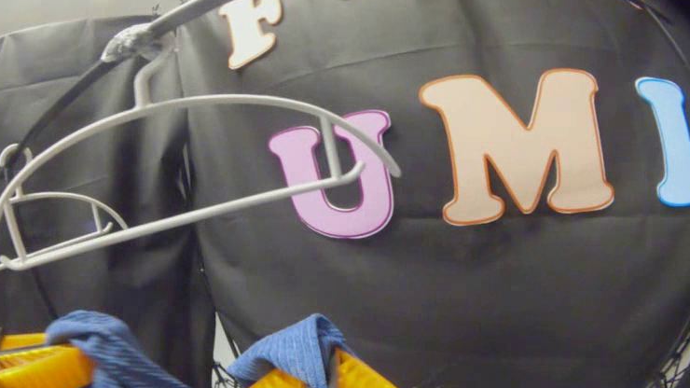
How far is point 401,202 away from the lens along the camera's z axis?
0.582 m

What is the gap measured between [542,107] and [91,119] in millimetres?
1055

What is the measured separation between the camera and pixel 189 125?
813 mm

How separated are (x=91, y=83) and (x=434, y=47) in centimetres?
56.5

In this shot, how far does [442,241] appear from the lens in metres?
0.553

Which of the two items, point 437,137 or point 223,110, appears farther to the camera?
point 223,110

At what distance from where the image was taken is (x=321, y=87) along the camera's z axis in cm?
62.3

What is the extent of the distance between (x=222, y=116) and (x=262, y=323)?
0.681 m

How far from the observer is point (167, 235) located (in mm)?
719

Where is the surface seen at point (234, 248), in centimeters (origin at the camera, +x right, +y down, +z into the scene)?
(-30.6, 16.7, 77.3)

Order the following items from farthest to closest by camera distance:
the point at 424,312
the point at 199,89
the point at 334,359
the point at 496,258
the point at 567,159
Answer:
the point at 199,89
the point at 424,312
the point at 496,258
the point at 567,159
the point at 334,359

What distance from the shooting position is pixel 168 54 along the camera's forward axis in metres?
0.178

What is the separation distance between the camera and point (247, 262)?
2.490ft

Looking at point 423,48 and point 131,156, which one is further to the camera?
point 131,156

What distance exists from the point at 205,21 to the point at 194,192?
25.97 inches

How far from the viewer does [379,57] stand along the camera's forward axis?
561mm

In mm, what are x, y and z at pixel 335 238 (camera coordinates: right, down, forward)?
(-21, 110, 649)

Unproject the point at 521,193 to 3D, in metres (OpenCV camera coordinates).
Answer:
(0.322, -0.012, 0.476)

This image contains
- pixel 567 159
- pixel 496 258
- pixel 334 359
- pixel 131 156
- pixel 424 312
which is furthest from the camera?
pixel 131 156

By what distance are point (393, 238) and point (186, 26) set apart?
103.7cm

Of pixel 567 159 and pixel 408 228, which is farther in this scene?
pixel 408 228

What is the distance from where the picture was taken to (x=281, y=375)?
0.327 feet

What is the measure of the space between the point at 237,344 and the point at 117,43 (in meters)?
1.002
